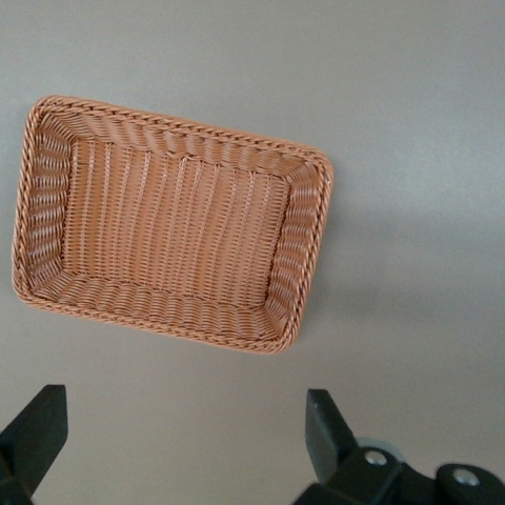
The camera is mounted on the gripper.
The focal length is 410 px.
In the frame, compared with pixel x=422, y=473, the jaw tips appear higher.
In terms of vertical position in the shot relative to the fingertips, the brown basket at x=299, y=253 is further up.
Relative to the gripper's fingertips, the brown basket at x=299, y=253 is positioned 11 cm right, 4 cm up and 33 cm forward.
